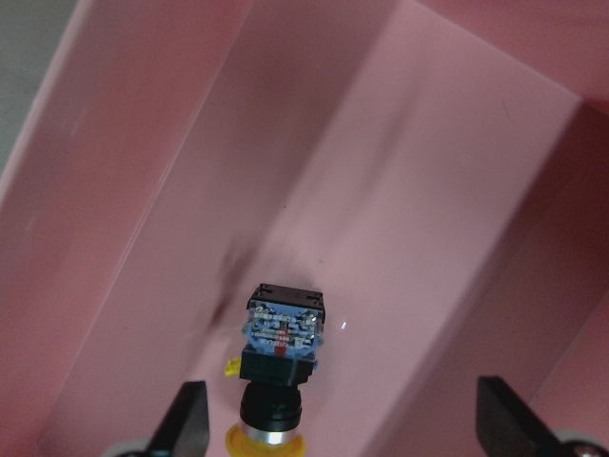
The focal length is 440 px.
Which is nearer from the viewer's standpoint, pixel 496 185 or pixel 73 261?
pixel 73 261

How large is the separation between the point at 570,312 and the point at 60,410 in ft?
0.886

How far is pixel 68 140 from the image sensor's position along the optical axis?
13.6cm

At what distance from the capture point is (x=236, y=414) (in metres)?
0.234

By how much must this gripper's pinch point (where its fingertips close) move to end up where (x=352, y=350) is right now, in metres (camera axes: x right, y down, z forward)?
(0.012, 0.004, 0.067)

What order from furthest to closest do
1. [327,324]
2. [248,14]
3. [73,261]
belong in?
1. [327,324]
2. [248,14]
3. [73,261]

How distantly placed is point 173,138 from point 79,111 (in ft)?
0.249

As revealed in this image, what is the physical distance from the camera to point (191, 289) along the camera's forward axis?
0.736 feet

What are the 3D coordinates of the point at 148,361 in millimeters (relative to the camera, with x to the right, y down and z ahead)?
(-82, 68, 230)

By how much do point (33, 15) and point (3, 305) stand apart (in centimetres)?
14.8

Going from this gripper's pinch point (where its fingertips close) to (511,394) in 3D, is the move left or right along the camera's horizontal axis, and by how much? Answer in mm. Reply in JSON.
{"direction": "right", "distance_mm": 48}

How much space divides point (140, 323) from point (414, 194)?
0.153 meters

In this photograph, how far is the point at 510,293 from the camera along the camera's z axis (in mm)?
221

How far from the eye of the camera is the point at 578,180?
8.35 inches

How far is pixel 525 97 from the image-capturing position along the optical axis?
0.681 ft

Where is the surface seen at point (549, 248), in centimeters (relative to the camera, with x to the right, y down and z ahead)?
(12.0, 0.9, 21.7)

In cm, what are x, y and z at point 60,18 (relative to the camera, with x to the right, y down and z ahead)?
(-11.9, -10.3, 21.3)

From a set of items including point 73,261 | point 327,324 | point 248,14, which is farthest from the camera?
point 327,324

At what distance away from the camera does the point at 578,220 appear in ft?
0.705

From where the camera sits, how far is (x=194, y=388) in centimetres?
13.8

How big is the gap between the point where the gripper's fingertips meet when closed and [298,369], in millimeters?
39

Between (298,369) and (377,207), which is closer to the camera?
(298,369)

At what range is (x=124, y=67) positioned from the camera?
0.144m

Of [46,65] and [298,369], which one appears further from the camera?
[46,65]

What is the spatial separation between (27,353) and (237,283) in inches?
3.71

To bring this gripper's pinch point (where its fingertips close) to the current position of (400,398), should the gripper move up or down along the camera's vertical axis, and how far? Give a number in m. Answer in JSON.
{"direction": "down", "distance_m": 0.030}

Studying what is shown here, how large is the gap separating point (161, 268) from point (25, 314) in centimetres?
6.7
